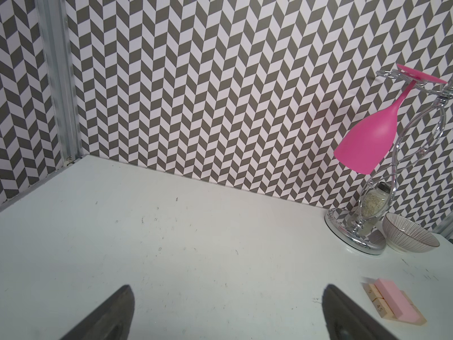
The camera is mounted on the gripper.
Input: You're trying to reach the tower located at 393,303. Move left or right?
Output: right
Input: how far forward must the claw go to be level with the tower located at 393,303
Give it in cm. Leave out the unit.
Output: 13.2
